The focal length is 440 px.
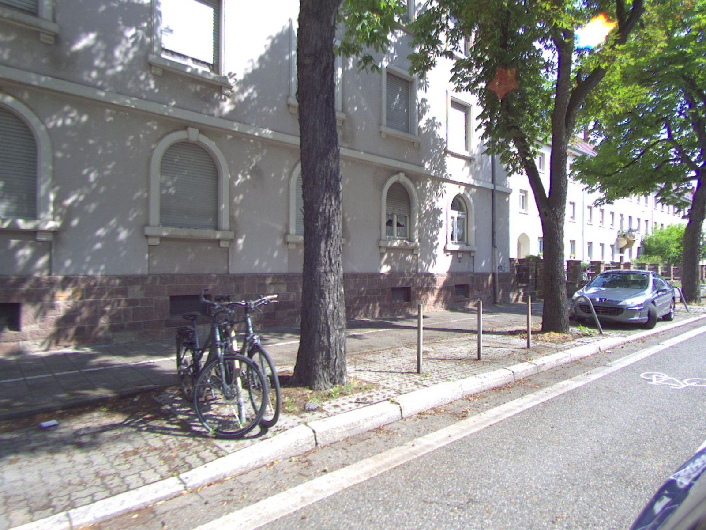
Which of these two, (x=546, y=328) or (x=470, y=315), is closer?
(x=546, y=328)

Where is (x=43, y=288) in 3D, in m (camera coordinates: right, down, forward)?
(-4.79, 0.35, 6.56)

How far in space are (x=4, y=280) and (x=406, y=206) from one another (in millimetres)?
9522

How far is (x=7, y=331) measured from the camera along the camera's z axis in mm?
6260

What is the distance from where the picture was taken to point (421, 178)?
13015mm

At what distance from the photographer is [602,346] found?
850 cm

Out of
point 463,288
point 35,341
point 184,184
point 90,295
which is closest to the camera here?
point 35,341

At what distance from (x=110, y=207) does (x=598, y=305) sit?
11.5m

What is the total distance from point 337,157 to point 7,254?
5.28 metres

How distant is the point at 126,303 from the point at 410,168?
826 cm

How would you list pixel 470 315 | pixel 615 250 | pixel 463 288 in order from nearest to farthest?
pixel 470 315 → pixel 463 288 → pixel 615 250

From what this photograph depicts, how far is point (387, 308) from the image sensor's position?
11.9 m

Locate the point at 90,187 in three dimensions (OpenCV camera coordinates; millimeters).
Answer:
(-4353, -1245, 7054)

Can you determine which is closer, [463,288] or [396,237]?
[396,237]

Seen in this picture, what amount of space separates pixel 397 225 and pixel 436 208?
1.82m

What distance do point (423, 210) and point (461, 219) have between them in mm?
2274

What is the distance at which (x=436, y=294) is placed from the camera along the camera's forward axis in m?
13.4

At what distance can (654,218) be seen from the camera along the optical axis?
164ft

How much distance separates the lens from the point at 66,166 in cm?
680

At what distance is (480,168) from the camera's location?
15182 millimetres

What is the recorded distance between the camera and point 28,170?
6.56 metres

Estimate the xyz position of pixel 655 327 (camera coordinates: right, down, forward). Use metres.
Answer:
(7.58, 1.51, 11.39)

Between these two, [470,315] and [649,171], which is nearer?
[470,315]
